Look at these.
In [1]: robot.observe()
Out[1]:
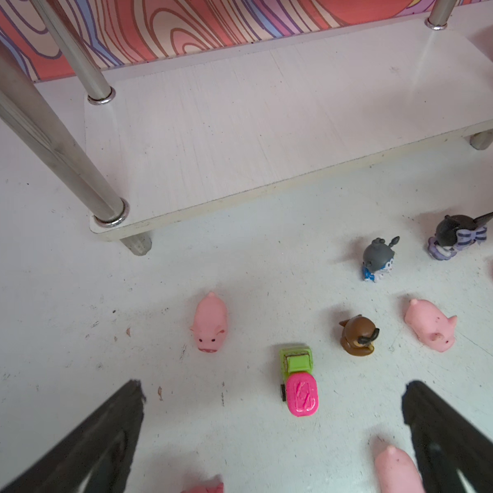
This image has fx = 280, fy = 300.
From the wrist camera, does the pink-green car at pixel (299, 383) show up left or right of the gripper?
Right, as far as I can tell.
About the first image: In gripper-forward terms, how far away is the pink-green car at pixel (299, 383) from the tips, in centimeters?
Around 8.6 cm to go.
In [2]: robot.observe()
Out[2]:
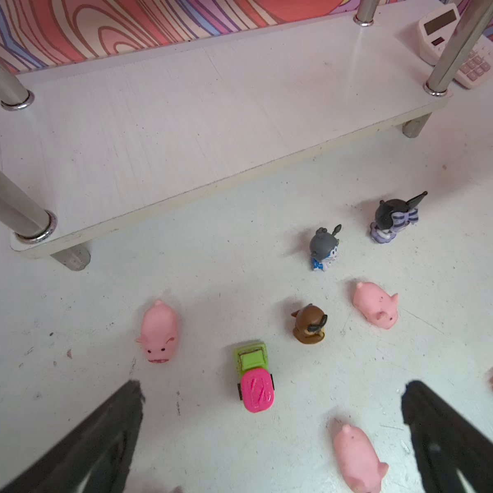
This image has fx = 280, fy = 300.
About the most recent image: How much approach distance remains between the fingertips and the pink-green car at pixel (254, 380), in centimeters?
8.8 cm along the approach axis.
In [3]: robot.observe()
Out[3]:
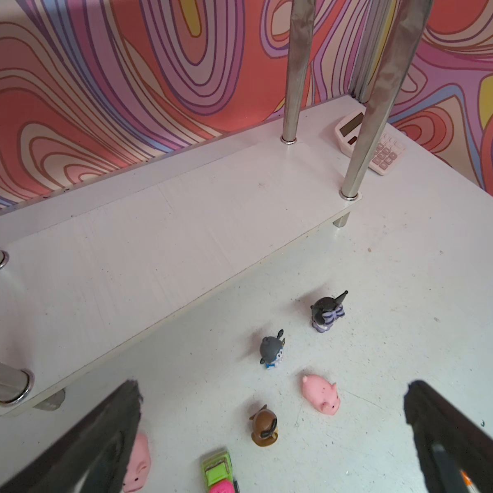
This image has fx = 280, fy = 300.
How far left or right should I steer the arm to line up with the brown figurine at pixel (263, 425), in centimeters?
About 0.8 cm left, I think.
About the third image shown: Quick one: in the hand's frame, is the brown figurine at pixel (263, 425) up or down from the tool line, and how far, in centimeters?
Go 19.5 cm down.
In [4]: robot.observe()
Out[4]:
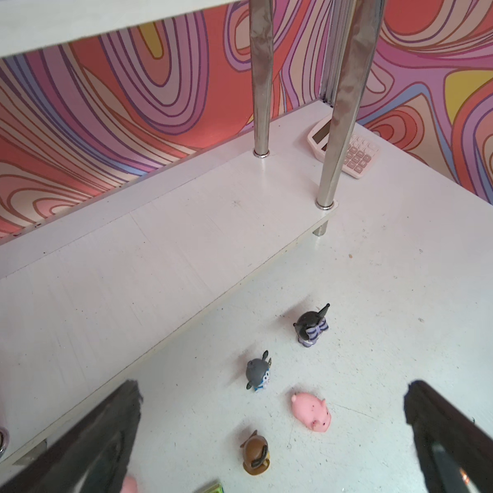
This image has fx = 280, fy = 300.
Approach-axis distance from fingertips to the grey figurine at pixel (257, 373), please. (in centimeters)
15.8 cm ahead.
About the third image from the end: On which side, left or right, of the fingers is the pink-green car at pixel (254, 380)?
The answer is left.
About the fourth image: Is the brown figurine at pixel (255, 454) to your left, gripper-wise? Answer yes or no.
yes
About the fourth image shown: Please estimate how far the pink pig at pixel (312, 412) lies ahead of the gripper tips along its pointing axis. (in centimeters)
Close to 13.4 cm.
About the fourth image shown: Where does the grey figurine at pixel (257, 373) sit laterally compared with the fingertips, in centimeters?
Probably 1.6 cm left.
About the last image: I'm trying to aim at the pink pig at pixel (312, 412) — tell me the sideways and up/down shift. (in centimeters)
I'd say 4.5 cm right and 21.3 cm down.
